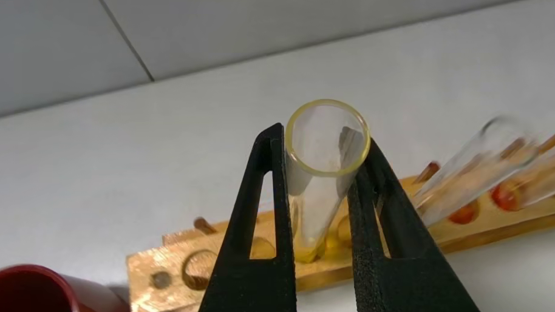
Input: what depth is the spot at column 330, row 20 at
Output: It's about 35.4 centimetres away.
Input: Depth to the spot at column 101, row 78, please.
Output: Estimated at 36.6 centimetres.
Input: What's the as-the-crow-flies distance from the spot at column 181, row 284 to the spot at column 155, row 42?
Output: Somewhere around 21.5 centimetres.
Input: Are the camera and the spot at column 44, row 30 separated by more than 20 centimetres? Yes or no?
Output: Yes
